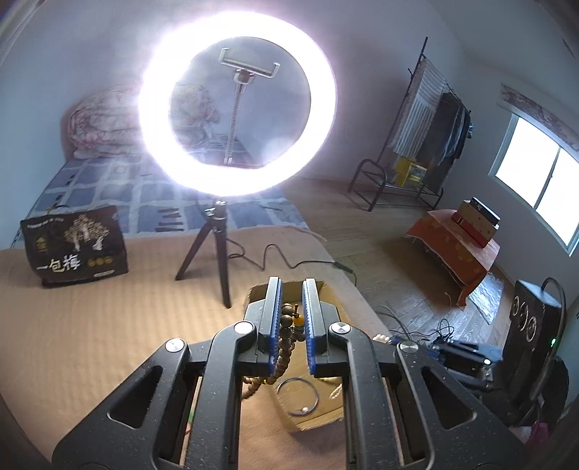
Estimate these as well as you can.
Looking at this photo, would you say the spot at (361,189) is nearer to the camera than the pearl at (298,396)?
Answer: nope
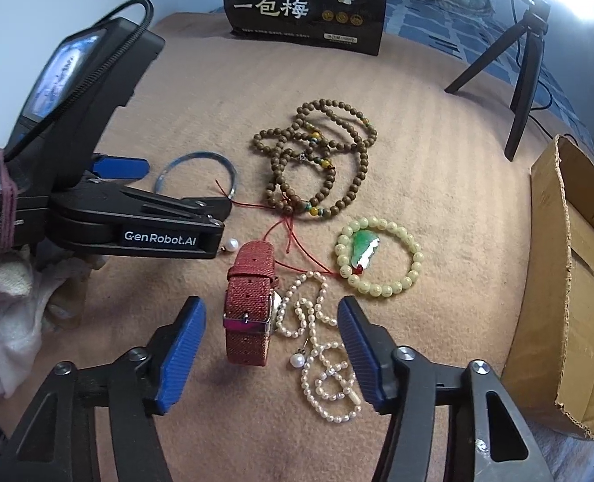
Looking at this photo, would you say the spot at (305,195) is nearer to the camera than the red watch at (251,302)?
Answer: nope
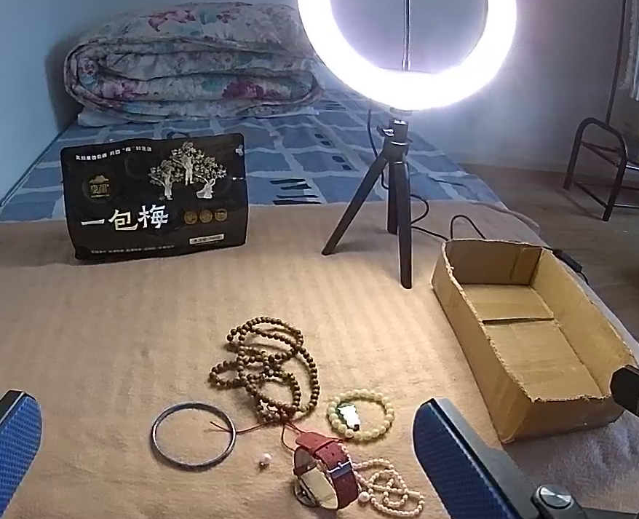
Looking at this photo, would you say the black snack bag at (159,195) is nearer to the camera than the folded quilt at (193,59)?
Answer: yep
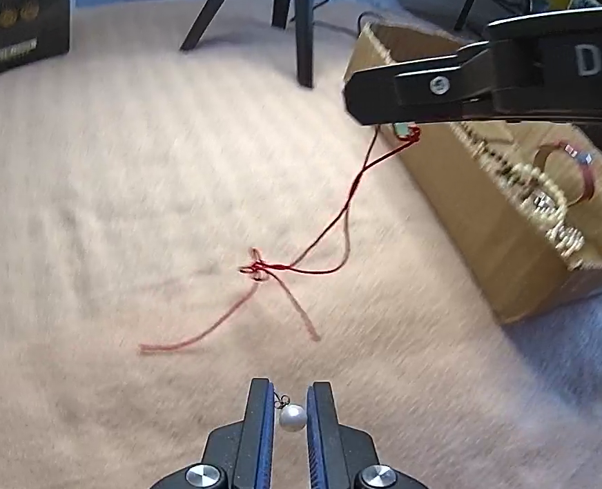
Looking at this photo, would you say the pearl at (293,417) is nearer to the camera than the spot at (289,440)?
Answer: yep
